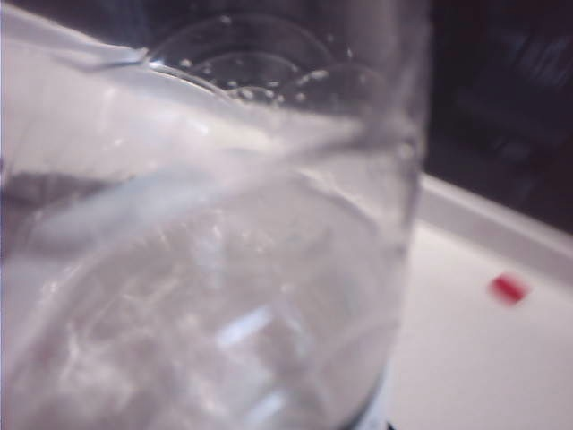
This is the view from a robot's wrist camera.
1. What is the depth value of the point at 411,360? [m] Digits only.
0.291
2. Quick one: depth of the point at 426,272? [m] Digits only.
0.430
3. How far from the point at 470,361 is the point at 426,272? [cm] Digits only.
12.3
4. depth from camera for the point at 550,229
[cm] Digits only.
51.2
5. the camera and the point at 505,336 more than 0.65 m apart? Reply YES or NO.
NO
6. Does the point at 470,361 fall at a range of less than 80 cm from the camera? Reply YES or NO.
YES
